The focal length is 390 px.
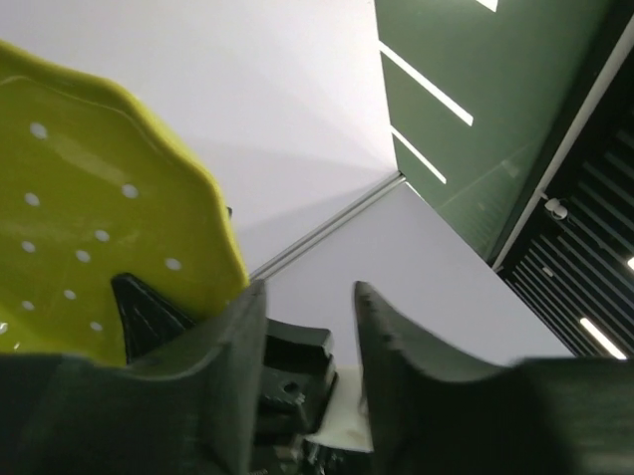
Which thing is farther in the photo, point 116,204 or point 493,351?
point 493,351

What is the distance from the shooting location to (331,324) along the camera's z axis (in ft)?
3.158

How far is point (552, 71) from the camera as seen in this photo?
4.678 ft

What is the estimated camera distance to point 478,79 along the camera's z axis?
1254mm

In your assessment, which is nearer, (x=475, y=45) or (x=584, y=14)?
(x=475, y=45)

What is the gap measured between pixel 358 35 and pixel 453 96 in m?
0.733

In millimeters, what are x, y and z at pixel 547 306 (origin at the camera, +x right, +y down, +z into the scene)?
(1919, 572, 3191)

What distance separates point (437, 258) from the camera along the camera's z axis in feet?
3.162

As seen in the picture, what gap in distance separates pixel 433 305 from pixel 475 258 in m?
0.156

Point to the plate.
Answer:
(88, 228)

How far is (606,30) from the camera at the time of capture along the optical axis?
1.355 meters

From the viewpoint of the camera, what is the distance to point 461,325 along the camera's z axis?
0.889 meters

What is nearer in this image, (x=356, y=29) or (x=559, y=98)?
(x=356, y=29)

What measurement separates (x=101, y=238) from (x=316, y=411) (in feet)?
0.477

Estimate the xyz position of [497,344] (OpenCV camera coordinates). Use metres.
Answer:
(0.401, 0.237, 0.853)

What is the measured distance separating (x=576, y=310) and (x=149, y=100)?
129.61 inches

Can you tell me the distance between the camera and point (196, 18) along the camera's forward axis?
0.492 meters

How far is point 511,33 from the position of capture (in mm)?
1159
